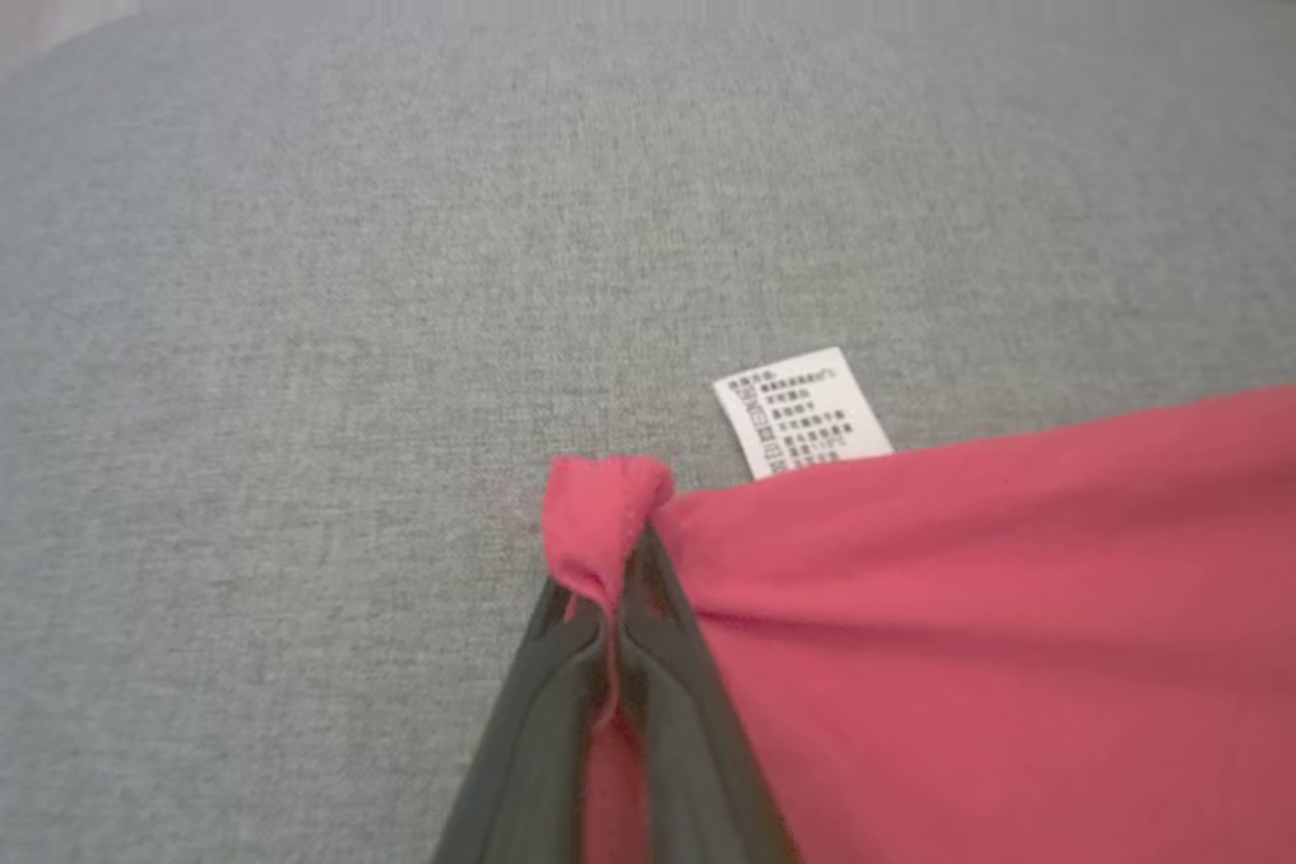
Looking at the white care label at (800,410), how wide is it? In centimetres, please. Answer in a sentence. From the image, the width of the white care label at (800,410) is estimated at 2.5 cm.
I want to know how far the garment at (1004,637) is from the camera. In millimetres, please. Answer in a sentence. The garment at (1004,637) is at a depth of 96 mm.
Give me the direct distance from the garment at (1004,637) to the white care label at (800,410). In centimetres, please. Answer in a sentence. The white care label at (800,410) lies at a distance from the garment at (1004,637) of about 4.9 cm.
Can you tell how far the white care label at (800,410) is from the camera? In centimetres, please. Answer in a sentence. In camera coordinates, the white care label at (800,410) has a depth of 11.3 cm.
